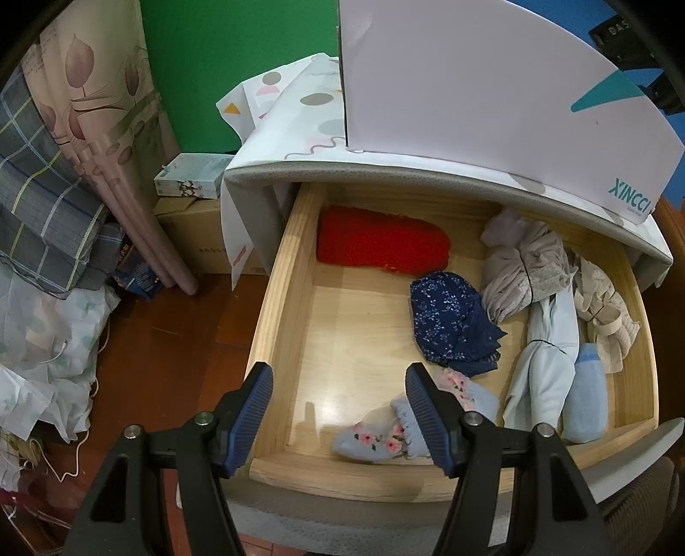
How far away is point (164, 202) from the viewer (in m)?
0.530

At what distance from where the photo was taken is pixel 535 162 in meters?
0.137

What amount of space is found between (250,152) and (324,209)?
0.425ft

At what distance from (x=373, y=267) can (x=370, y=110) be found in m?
0.189

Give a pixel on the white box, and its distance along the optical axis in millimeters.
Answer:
(471, 86), 105 millimeters

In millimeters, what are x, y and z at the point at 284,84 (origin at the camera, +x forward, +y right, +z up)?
(337, -94, 355)

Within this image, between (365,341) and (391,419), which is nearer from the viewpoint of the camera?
(391,419)

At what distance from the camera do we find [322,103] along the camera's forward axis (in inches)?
8.27

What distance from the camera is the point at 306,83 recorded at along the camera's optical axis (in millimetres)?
245

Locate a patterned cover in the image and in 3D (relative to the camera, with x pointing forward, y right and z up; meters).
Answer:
[300, 111], at (0.202, -0.037, 0.170)

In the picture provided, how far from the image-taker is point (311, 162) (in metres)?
0.159

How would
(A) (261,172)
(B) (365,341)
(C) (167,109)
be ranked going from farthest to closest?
(C) (167,109), (B) (365,341), (A) (261,172)

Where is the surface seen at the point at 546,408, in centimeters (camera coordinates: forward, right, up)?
(15.8, 17.6, -9.8)

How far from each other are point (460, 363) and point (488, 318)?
2.27 inches

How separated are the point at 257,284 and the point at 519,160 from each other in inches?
26.84

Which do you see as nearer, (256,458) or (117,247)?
(256,458)

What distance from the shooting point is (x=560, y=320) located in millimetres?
196

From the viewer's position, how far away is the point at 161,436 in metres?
0.064

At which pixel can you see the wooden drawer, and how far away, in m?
(278,308), 0.193 m

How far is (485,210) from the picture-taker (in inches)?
12.13
